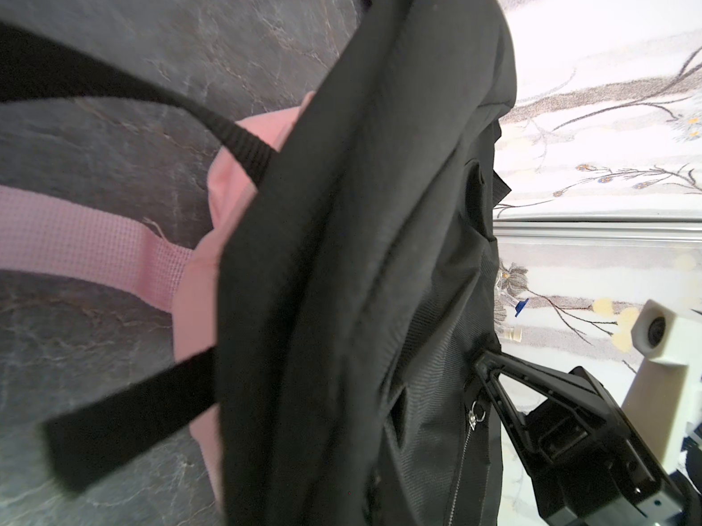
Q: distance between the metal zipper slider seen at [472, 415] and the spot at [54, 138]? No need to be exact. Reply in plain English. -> The distance from the metal zipper slider seen at [472, 415] to the spot at [54, 138] is 0.25 metres.
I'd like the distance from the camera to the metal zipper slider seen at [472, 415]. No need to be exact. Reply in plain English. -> The camera sees the metal zipper slider seen at [472, 415] at a depth of 0.21 metres.
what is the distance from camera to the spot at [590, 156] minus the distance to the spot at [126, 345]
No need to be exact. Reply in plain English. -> Subtracting the depth of the spot at [126, 345] from that of the spot at [590, 156] gives 0.37 metres.
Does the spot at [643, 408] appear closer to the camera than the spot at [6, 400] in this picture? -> No
